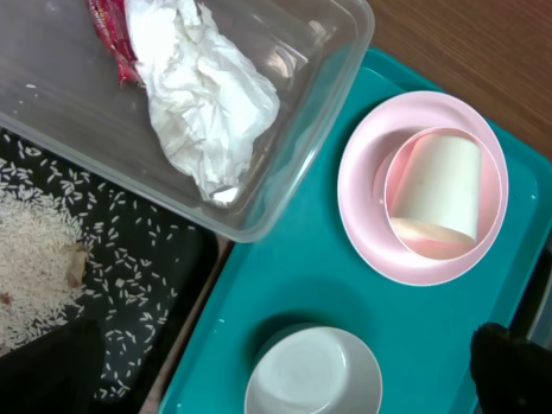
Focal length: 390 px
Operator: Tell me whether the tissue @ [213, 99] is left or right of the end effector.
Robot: left
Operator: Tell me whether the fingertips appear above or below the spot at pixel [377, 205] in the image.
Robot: below
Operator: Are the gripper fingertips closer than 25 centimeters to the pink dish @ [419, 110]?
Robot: no
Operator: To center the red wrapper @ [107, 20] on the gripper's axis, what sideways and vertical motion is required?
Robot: left 13.2 centimeters, up 6.8 centimeters
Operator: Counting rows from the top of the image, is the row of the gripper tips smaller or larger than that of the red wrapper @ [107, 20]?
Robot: larger
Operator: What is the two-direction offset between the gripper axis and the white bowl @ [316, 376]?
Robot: right 2.6 centimeters, down 24.0 centimeters
